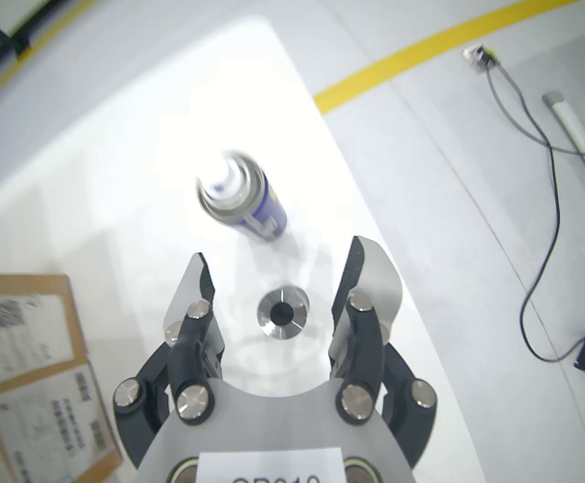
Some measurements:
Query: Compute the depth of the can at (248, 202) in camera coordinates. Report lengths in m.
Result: 0.133 meters.
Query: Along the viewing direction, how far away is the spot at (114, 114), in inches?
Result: 10.7 inches.
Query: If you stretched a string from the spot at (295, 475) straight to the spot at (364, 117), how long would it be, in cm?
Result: 97.6 centimeters.
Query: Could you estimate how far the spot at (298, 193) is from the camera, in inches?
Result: 8.7 inches.
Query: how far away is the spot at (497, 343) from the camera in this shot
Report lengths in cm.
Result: 63.8 centimeters.
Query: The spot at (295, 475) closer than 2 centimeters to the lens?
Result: No.
